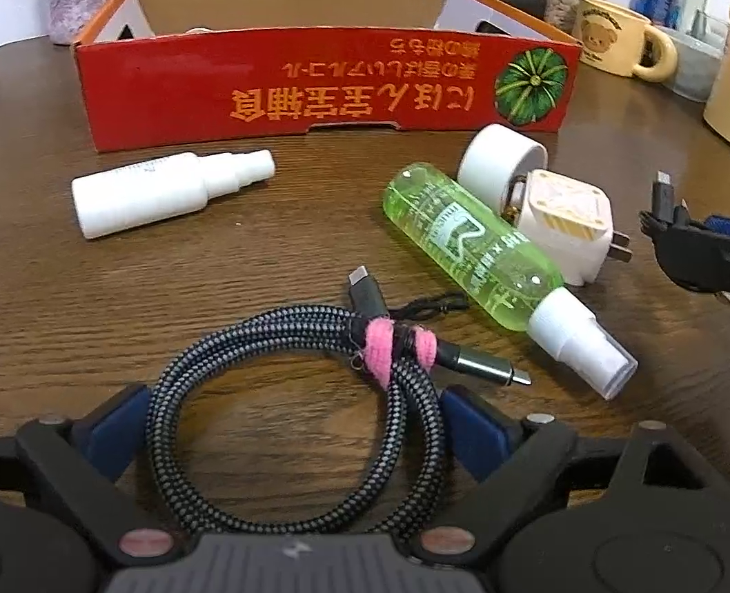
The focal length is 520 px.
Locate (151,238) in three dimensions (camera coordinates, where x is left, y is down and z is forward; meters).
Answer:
(0.097, -0.026, 0.220)

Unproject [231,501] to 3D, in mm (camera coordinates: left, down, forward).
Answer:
(37, 60, 138)

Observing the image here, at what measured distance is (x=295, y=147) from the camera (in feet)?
0.96

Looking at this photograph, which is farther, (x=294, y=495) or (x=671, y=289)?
(x=671, y=289)

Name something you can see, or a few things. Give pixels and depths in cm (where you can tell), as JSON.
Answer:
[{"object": "white spray bottle", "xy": [164, 192], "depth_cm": 21.5}, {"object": "green spray bottle", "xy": [481, 247], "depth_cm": 19.1}, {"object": "red cardboard box", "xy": [323, 89], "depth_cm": 28.6}, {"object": "white tape roll", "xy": [502, 161], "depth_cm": 22.7}, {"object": "coiled braided cable", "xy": [295, 427]}, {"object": "cream plug charger", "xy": [568, 223], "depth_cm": 20.6}]

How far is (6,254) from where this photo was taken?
0.20 m

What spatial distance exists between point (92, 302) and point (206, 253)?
0.179 ft

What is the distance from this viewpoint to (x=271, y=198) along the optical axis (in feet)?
0.83

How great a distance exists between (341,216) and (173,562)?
0.20m

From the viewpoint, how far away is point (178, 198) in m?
0.22

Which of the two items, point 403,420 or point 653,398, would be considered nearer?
point 403,420

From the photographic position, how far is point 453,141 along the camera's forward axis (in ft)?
1.05

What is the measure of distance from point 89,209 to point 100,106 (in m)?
0.09

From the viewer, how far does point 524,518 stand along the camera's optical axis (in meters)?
0.07

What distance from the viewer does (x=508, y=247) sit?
189 mm

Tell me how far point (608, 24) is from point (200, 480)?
2.002 feet

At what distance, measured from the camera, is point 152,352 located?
0.17 meters

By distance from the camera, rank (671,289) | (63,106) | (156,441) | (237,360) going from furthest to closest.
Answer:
1. (63,106)
2. (671,289)
3. (237,360)
4. (156,441)
